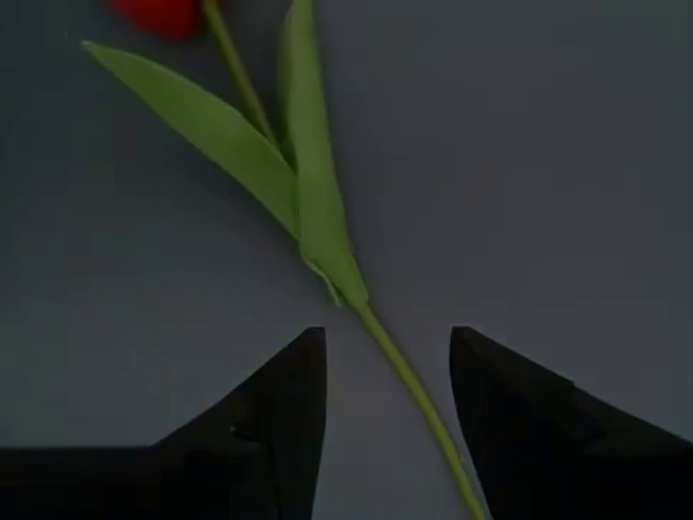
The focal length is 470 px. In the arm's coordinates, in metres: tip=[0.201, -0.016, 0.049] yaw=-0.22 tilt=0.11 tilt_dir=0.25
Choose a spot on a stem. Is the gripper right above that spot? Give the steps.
Stem: at (365, 312)
Spot straight below the gripper: (363, 274)
Gap right in the image ≈ 0.001 m
Gap up in the image ≈ -0.015 m
Image right, in the arm's axes = (cos(yaw), sin(yaw)) = (cos(-0.22), sin(-0.22)) = (0.976, -0.218)
Image up, in the arm's axes = (-sin(yaw), cos(yaw)) = (0.218, 0.976)
Move = gap right × image right + gap up × image up = 0.001 × (0.976, -0.218) + (-0.015) × (0.218, 0.976) = (-0.002, -0.015) m
Goal = tip + move = (0.201, -0.016) + (-0.002, -0.015) = (0.199, -0.031) m
Length of the move = √((-0.002)² + (-0.015)²) = 0.015 m
Lined up (within 0.02 m)? 0.015 < 0.02, so yes
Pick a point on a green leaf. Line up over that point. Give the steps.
Green leaf: at (195, 113)
Spot straight below the gripper: (363, 274)
Gap right in the image ≈ -0.047 m
Gap up in the image ≈ 0.053 m
Image right, in the arm's axes = (cos(yaw), sin(yaw)) = (cos(-0.22), sin(-0.22)) = (0.976, -0.218)
Image up, in the arm's axes = (-sin(yaw), cos(yaw)) = (0.218, 0.976)
Move = gap right × image right + gap up × image up = -0.047 × (0.976, -0.218) + 0.053 × (0.218, 0.976) = (-0.034, 0.062) m
Goal = tip + move = (0.201, -0.016) + (-0.034, 0.062) = (0.167, 0.046) m
Length of the move = √((-0.034)² + 0.062²) = 0.071 m
Lined up to begin with (within 0.02 m)? 0.071 ≥ 0.02, so no
